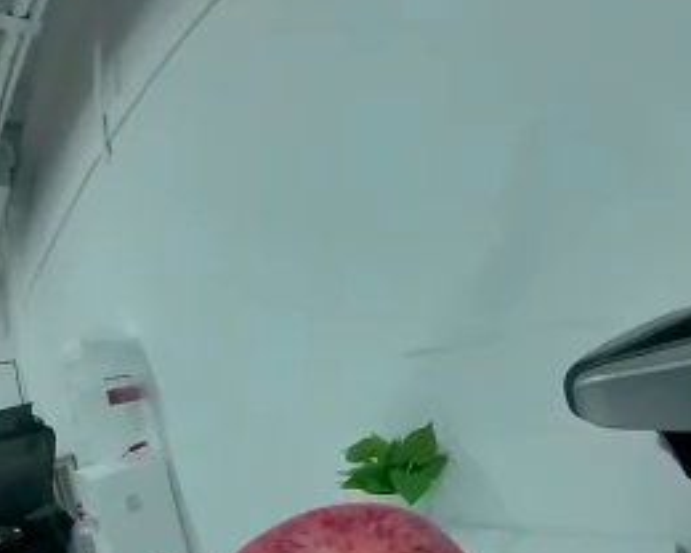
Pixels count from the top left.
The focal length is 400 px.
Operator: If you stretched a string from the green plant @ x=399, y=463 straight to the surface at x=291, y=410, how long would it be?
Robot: Roughly 35.7 centimetres.
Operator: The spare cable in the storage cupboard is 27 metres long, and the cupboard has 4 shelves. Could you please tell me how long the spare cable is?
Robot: 27 metres
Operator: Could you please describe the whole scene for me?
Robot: The view is mostly a large, pale, bluish-white wall or surface, with a cluster of green leaves near the bottom centre and a rounded, speckled red object at the bottom edge. A grey, rounded piece of hardware reaches in from the right. On the left are a whitish object with red markings, some dark items and a few pipe-like shapes higher up.
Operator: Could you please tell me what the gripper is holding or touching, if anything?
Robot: Nothing that can be clearly seen.
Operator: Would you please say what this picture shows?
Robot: It shows a tilted close-up view of a pale wall or surface with green leaves, a rounded red object at the bottom and a grey gripper part at the right.
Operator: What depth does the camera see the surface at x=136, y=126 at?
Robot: Its depth is about 145.4 centimetres.
